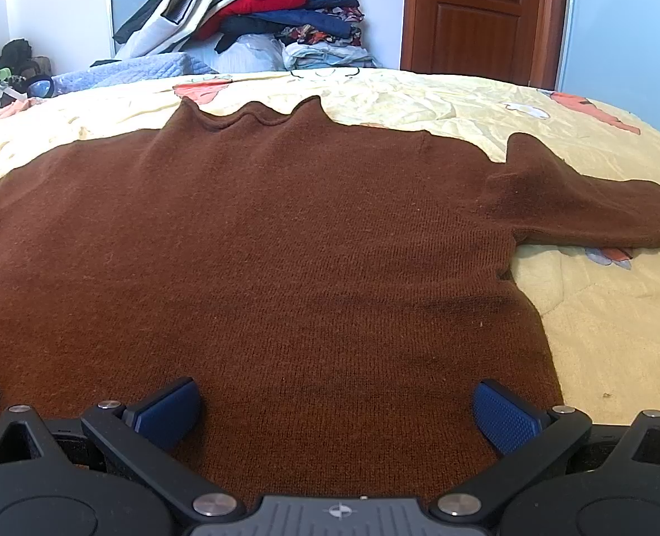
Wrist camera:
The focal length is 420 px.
**Question:** Report the point-to-point distance between point (1, 273) and point (563, 34). In millimeters, please.
**Answer:** 1541 millimetres.

**Question:** Is point (510, 243) nearer the camera than point (3, 364), or is it the reverse?
**Answer:** Point (3, 364).

**Question:** Who is nearer to the camera, point (226, 69) or point (509, 408)?
**Answer:** Point (509, 408).

**Question:** Which of point (563, 34) or point (193, 127) is the shorter distance from the camera?
**Answer:** Point (193, 127).

**Question:** Say the depth of point (1, 273). In millimeters, please.
**Answer:** 181 millimetres.

**Question:** Checking: how far is point (3, 364) from point (193, 127) in millimeters?
**Answer:** 269 millimetres.

